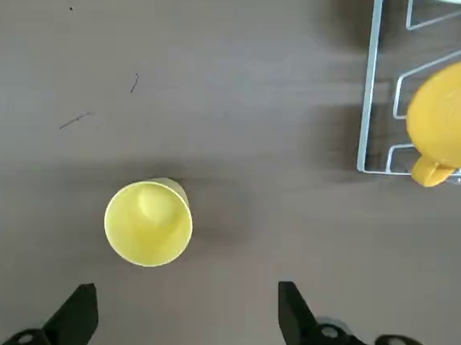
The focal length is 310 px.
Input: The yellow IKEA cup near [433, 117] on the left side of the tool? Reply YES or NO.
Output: NO
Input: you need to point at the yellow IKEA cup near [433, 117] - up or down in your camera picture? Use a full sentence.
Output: In my own camera frame, to point at the yellow IKEA cup near [433, 117] I have to go up.
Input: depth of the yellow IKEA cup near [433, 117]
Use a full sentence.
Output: The yellow IKEA cup near [433, 117] sits 7.8in from the camera.
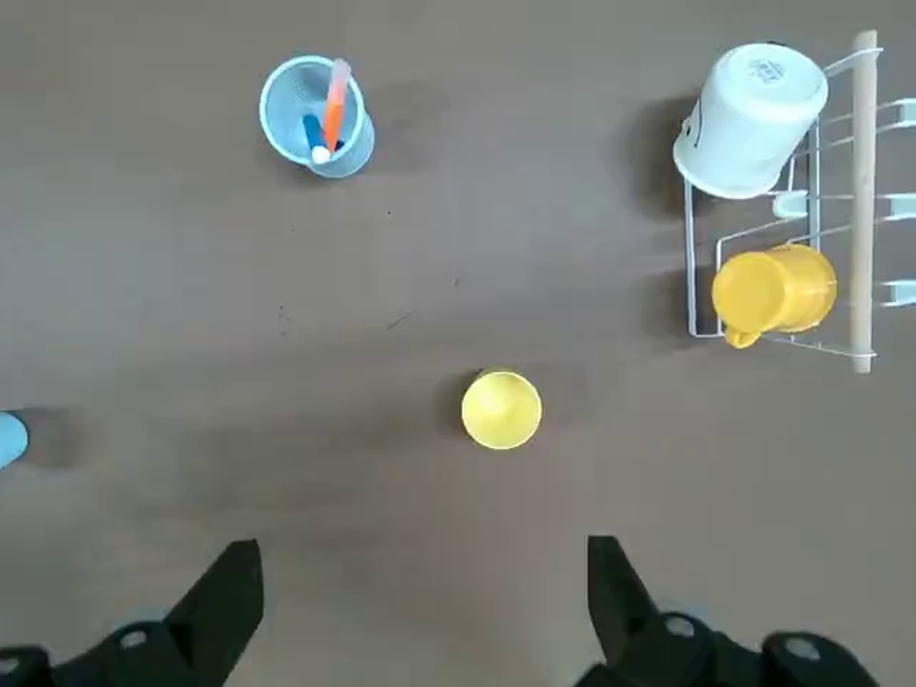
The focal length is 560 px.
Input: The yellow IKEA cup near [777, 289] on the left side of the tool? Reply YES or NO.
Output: NO
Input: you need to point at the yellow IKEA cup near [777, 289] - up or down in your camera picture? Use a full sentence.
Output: In my own camera frame, to point at the yellow IKEA cup near [777, 289] I have to go up.
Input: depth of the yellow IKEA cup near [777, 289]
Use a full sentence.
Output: The yellow IKEA cup near [777, 289] sits 16.9in from the camera.
